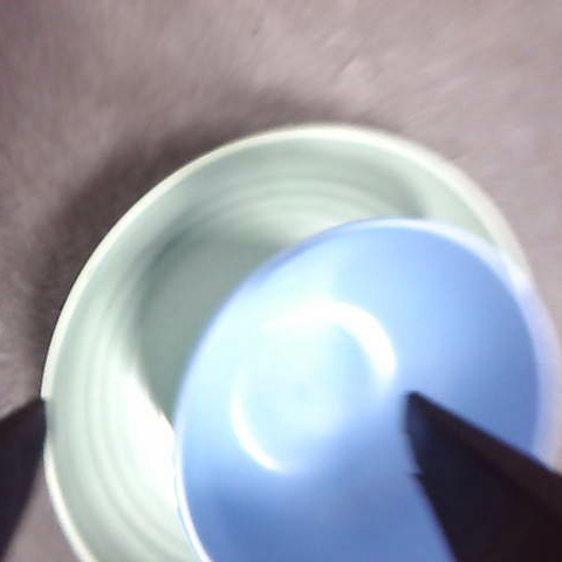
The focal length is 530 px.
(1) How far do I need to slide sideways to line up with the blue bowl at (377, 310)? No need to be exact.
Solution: 6 cm to the right or so.
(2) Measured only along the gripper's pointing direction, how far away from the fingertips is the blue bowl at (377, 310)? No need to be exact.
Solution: About 10 cm.
